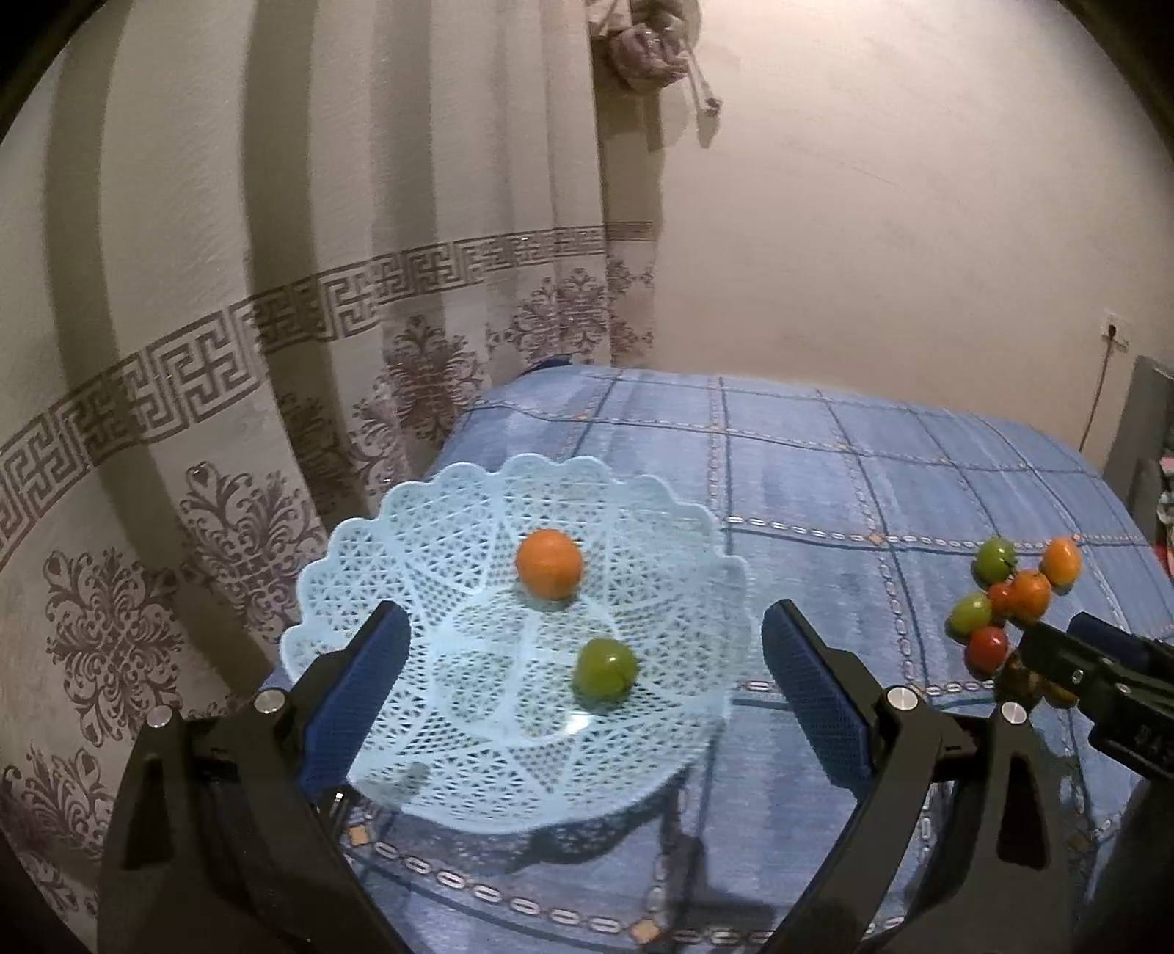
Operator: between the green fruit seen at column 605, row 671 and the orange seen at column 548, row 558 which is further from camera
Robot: the orange
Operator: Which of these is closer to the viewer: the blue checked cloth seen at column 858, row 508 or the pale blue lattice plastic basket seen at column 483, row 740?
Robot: the pale blue lattice plastic basket
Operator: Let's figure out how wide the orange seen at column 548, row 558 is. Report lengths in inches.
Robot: 1.4in
